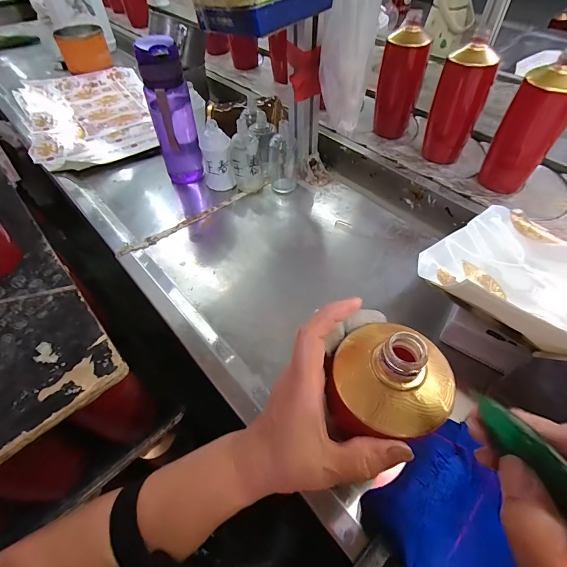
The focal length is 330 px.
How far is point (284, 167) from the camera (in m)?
0.589
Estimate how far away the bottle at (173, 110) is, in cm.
56.2
